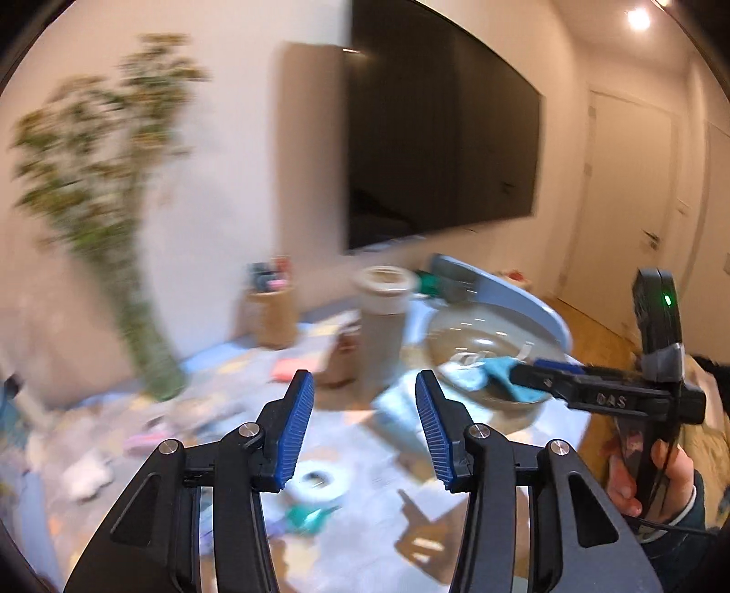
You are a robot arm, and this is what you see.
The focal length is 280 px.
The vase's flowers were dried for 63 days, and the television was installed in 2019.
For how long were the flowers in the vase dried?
63 days
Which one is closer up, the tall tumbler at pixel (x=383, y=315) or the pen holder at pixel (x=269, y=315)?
the tall tumbler
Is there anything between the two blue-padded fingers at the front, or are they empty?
Nothing, they're empty
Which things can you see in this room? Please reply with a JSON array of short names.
["wall-mounted TV", "vase of flowers", "pen holder", "tall tumbler", "clear bowl", "white tape roll", "table", "blue chair", "door", "hand holding a black device"]
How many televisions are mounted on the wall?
There is one television on the wall.
